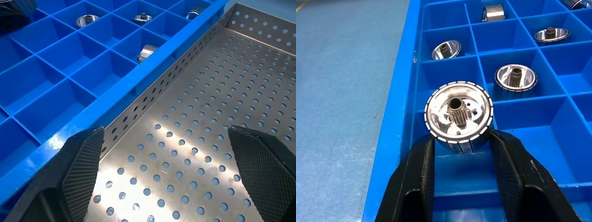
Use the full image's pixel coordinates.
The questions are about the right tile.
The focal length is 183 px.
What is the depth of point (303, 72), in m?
0.233
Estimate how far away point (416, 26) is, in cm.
16.4
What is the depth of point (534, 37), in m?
0.185
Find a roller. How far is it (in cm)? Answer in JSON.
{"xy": [458, 116], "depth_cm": 9.7}
